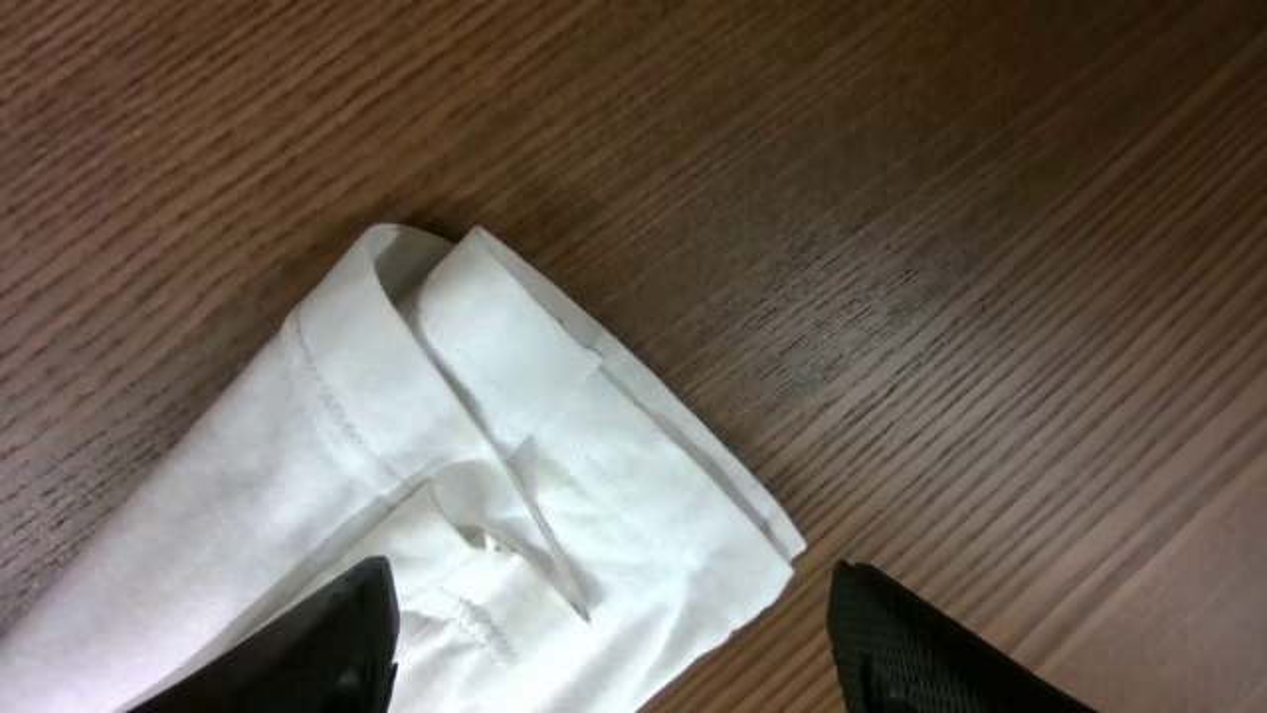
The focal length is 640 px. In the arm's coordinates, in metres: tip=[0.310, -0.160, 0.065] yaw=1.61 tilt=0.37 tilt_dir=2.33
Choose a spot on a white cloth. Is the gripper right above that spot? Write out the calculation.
White cloth: at (438, 377)
Where the gripper would land: (547, 440)
Error right in the picture ≈ -0.026 m
Error up in the picture ≈ 0.021 m
Picture right, in the arm's axes = (cos(yaw), sin(yaw)) = (cos(1.61), sin(1.61)) = (-0.039, 0.999)
Picture up, in the arm's axes = (-sin(yaw), cos(yaw)) = (-0.999, -0.039)
Move = error right · picture right + error up · picture up = -0.026 · (-0.039, 0.999) + 0.021 · (-0.999, -0.039) = (-0.020, -0.027) m
Goal = tip + move = (0.310, -0.160) + (-0.020, -0.027) = (0.290, -0.187) m
Distance to move = √((-0.020)² + (-0.027)²) = 0.034 m
Lined up (within 0.02 m)? 0.034 ≥ 0.02, so no
